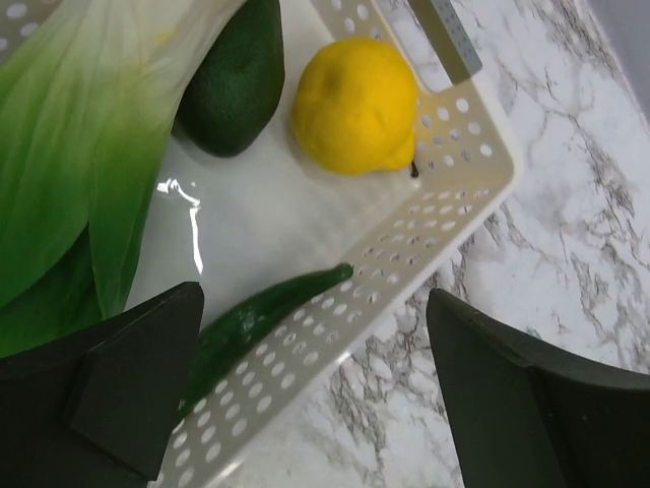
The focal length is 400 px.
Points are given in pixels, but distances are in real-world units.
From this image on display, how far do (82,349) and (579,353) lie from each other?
0.423 m

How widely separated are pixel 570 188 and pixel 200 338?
0.344 m

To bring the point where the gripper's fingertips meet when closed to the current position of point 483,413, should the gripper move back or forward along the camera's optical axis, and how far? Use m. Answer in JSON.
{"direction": "back", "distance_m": 0.056}

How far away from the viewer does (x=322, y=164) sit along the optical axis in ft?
0.754

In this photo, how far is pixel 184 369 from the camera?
0.132 metres

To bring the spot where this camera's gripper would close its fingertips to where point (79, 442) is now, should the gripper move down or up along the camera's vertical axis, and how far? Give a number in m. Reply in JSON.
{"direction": "down", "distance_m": 0.019}

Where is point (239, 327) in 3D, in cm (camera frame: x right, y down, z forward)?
(-5.0, 4.4, 22.3)

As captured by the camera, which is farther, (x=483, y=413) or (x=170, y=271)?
(x=170, y=271)

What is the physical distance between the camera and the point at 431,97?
0.233m

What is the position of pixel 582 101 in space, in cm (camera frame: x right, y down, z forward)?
(23.6, -13.7, 36.5)

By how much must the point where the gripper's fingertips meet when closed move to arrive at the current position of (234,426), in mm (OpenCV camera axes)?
(-37, 63, 33)

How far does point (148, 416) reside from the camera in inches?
4.18

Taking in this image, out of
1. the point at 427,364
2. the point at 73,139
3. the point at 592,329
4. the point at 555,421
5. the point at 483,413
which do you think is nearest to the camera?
the point at 555,421

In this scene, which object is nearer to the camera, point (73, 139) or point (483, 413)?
point (483, 413)

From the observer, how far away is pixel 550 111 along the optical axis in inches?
13.74

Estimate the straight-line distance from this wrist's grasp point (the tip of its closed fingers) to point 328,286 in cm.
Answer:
8.5

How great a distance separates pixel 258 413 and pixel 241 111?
5.55 inches

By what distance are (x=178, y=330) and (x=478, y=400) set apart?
90 mm

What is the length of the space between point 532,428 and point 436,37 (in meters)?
0.196

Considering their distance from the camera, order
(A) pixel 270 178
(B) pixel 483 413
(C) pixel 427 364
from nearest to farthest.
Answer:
(B) pixel 483 413 < (A) pixel 270 178 < (C) pixel 427 364

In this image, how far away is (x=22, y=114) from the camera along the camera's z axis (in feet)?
0.438

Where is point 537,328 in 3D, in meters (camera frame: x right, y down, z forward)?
(0.188, 0.071, 0.353)

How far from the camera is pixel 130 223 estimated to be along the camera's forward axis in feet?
0.528

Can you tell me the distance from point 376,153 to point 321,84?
46 millimetres

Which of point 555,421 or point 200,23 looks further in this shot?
point 200,23

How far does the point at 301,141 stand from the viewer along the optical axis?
0.232 meters

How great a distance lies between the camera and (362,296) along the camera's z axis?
8.34 inches
